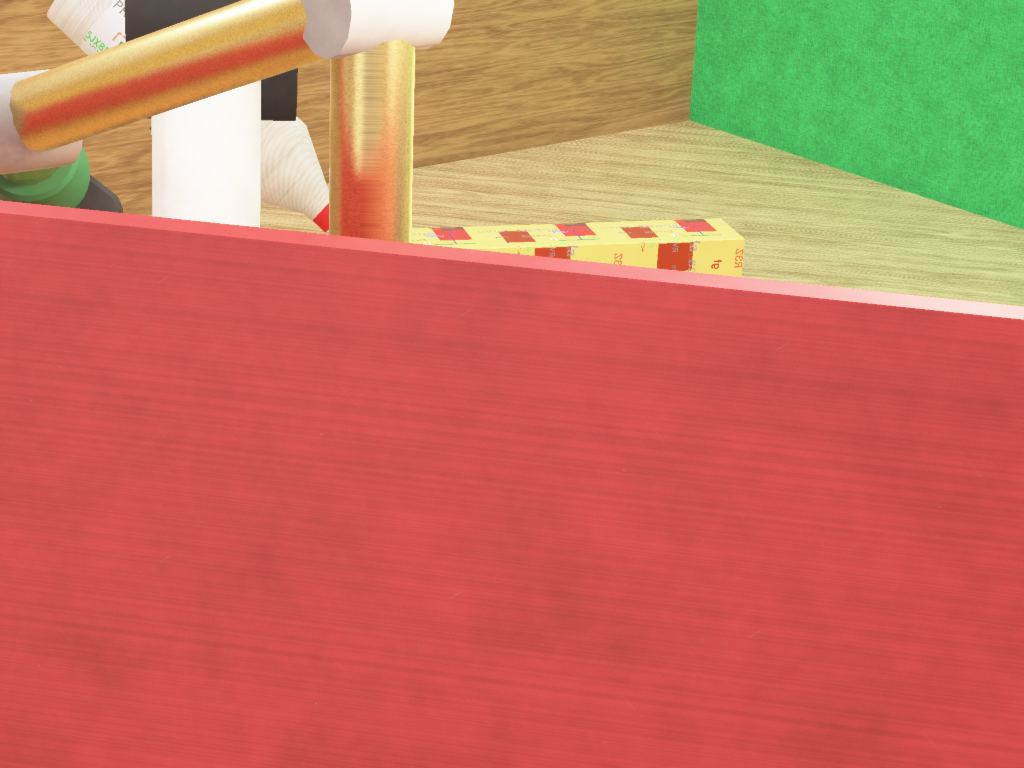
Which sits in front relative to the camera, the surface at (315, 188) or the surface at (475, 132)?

the surface at (315, 188)

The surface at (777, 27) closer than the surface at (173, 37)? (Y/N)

N

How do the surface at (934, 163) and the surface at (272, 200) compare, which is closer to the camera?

the surface at (272, 200)

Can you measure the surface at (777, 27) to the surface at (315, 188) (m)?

4.01 m

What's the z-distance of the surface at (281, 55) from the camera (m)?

1.23 m

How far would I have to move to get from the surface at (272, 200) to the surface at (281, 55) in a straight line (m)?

0.82 m

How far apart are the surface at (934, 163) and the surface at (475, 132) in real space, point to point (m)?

1.14 m

